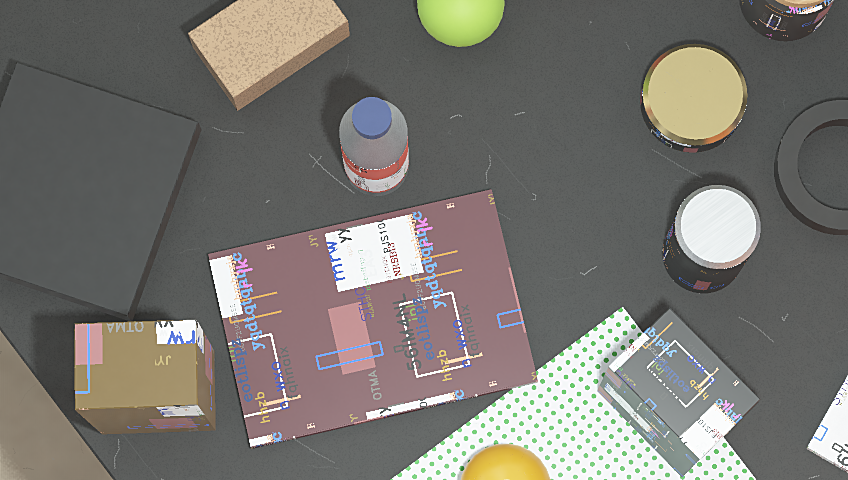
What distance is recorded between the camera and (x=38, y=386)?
2.712 m

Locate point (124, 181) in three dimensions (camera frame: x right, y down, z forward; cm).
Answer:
(-24.2, -4.7, 209.5)

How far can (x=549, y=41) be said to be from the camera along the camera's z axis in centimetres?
214.6

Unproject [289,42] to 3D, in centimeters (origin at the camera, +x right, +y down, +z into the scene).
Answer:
(-10.9, -16.0, 209.8)

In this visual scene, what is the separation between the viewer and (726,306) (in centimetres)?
210.4

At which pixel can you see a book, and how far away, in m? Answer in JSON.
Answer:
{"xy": [372, 319], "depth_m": 2.092}

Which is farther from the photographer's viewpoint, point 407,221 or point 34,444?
point 34,444

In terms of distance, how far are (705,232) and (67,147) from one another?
52.2 cm

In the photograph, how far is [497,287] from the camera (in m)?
2.096

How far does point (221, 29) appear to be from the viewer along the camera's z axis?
2.101 m

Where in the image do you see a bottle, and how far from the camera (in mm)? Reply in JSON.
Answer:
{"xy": [374, 146], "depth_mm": 1984}

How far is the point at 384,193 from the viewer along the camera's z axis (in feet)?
6.940

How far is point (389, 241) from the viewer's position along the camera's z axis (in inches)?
82.83

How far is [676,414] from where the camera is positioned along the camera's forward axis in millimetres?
1942

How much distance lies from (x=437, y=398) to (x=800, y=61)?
1.352 ft

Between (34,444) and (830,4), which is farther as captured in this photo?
(34,444)

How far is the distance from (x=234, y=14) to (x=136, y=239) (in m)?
0.199

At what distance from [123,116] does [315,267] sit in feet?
0.652

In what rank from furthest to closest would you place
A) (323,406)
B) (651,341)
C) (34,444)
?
(34,444) → (323,406) → (651,341)
